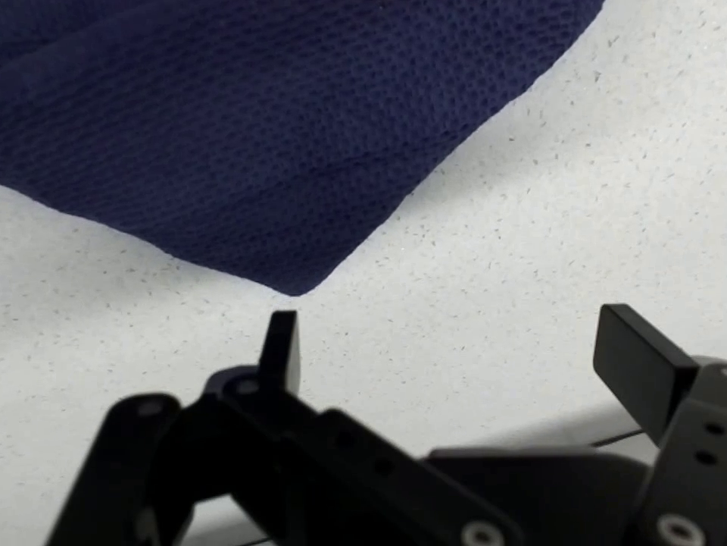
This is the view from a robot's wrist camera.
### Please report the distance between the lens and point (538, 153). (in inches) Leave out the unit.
10.9

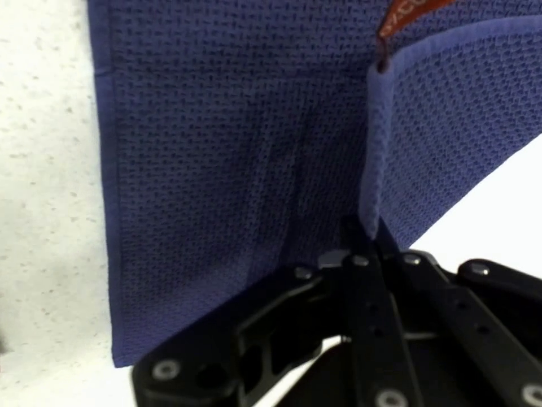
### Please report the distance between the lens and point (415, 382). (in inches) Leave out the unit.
2.8

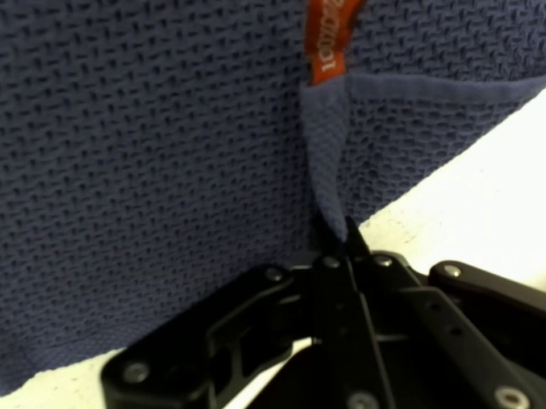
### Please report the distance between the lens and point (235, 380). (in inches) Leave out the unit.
4.2

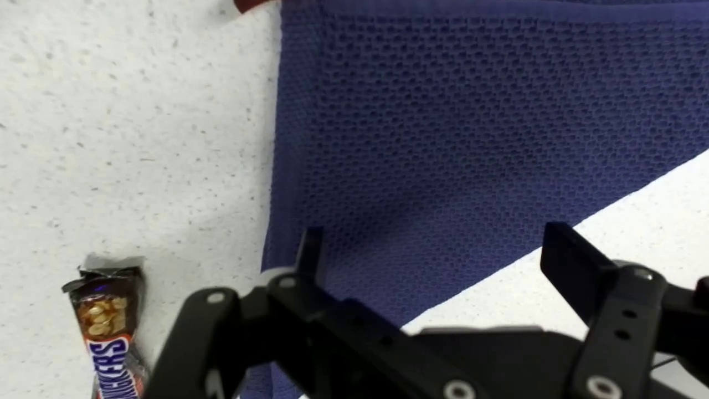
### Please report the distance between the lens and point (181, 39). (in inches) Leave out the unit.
5.9

